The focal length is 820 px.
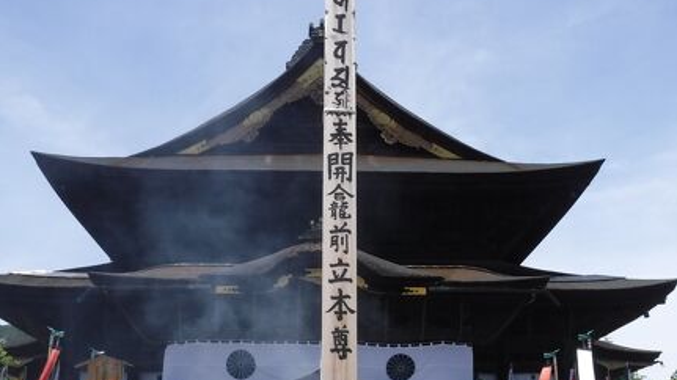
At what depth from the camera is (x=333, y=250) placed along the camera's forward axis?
8384 millimetres

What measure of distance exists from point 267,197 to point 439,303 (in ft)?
12.9

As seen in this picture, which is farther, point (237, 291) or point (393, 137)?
point (393, 137)

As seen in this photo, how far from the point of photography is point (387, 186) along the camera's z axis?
14.6 m

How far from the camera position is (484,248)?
52.9 feet

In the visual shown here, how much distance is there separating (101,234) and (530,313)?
8.78 metres

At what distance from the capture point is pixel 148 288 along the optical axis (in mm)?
12710

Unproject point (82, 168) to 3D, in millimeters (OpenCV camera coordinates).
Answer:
(-4530, -374, 14415)

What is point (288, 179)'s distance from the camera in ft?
48.3

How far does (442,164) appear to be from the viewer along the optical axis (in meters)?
15.2

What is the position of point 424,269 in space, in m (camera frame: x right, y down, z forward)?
(1.55, 1.42, 14.62)

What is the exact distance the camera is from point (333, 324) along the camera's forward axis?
8.00 m

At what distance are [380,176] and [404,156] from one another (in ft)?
5.72

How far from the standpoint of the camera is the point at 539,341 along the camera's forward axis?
14586mm

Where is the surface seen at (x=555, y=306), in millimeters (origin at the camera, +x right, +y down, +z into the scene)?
(3826, 2067, 14388)

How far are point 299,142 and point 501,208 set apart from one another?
4125 millimetres

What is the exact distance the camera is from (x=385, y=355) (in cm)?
1303

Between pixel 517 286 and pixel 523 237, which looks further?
pixel 523 237

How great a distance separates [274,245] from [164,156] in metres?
2.70

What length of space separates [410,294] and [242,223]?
4440 millimetres

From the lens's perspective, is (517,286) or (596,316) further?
(596,316)
